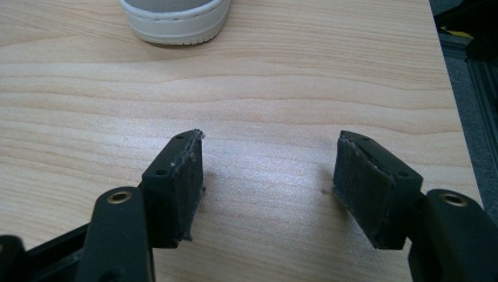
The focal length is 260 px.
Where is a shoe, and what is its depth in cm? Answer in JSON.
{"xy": [168, 21], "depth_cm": 12.9}
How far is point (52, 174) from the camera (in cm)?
10.9
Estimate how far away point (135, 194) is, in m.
0.062
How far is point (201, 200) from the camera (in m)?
0.104
